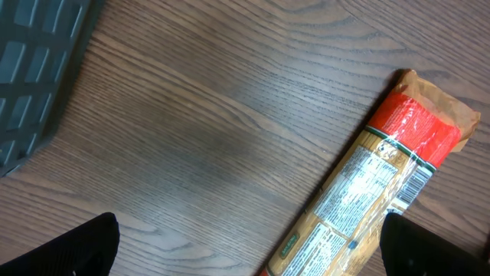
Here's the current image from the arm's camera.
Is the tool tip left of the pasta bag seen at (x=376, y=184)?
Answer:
Yes.
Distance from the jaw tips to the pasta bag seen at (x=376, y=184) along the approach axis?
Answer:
12.0 cm.
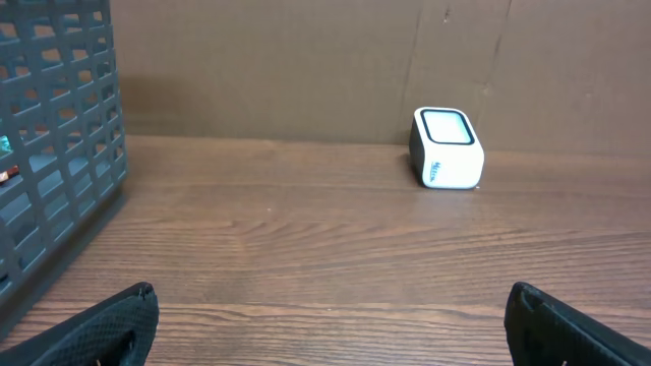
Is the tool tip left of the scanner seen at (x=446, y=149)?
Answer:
Yes.
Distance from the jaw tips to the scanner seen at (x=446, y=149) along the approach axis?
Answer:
37.8 cm.
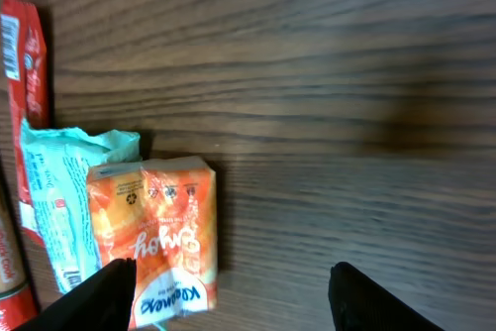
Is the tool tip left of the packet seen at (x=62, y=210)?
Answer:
No.
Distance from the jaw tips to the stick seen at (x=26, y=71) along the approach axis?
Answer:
10.7 cm.
